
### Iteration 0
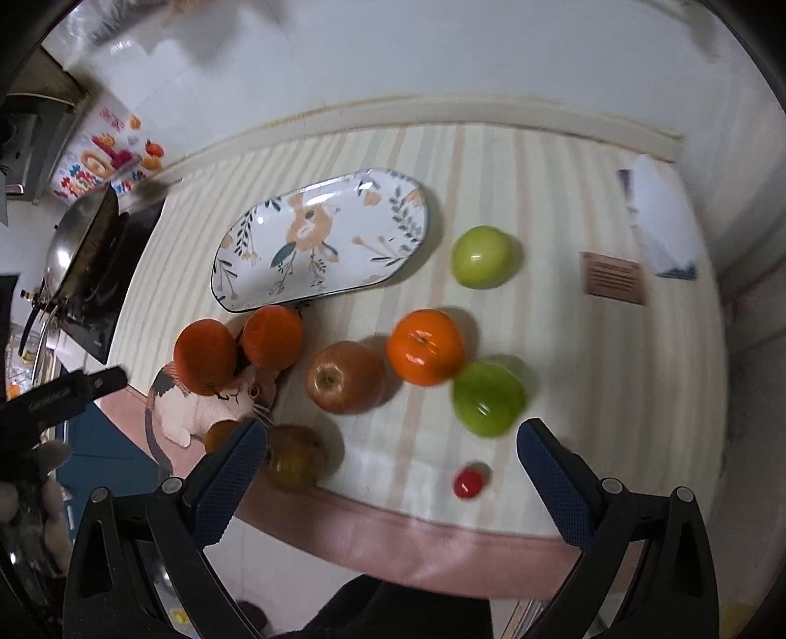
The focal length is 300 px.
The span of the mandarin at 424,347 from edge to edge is 5.9 cm.

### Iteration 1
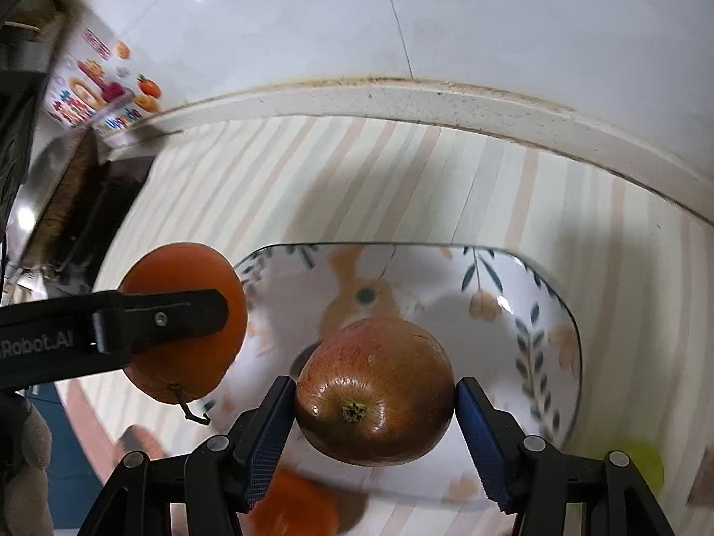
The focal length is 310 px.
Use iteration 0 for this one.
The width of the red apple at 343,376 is 5.9 cm.
